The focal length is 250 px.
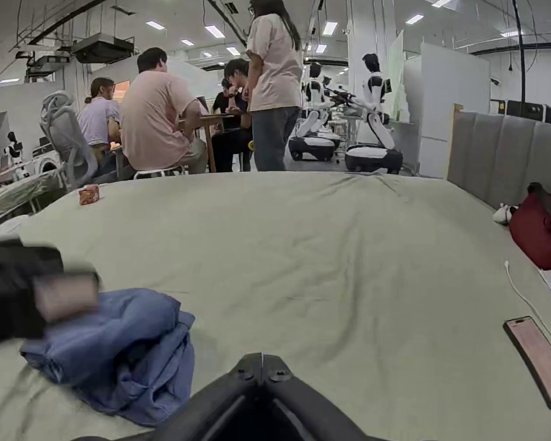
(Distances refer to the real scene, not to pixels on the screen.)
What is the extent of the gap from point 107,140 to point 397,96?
3.04 metres

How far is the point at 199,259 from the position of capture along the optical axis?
456mm

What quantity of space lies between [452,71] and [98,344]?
3.54 meters

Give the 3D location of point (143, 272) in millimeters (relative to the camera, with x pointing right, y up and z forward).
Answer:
(-248, -93, 417)

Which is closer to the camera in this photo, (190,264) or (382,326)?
(382,326)

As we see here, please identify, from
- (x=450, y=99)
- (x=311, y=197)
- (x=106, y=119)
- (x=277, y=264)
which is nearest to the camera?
(x=277, y=264)

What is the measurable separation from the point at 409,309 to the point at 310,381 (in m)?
0.19

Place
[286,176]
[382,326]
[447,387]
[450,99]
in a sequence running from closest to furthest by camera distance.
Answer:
1. [447,387]
2. [382,326]
3. [286,176]
4. [450,99]

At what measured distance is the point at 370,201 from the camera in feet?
2.38

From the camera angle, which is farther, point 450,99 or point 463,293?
point 450,99

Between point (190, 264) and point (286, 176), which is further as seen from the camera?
point (286, 176)

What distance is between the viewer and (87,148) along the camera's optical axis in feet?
4.66

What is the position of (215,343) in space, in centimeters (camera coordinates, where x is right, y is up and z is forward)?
(-7.4, -15.0, 27.4)

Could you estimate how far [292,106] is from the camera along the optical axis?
4.263 ft

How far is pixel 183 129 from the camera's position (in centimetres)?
145.5

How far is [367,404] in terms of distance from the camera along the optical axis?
0.19 metres

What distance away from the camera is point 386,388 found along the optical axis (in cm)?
20.7

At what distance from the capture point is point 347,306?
33.0 cm

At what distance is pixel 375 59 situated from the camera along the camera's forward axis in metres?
2.23

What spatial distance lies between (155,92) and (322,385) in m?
1.62

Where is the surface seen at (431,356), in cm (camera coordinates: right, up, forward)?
(19.5, -16.0, 23.5)

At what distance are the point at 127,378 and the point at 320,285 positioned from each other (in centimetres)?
29.8

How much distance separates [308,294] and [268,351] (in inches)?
4.74
